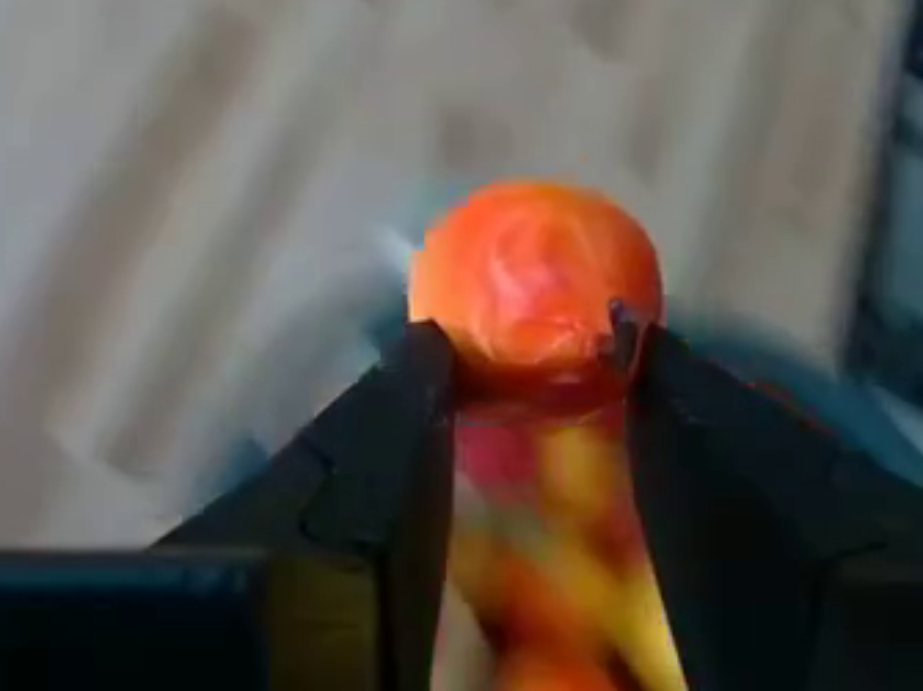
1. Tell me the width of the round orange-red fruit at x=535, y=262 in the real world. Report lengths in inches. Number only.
1.1
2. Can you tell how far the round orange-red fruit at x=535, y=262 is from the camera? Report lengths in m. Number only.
0.098
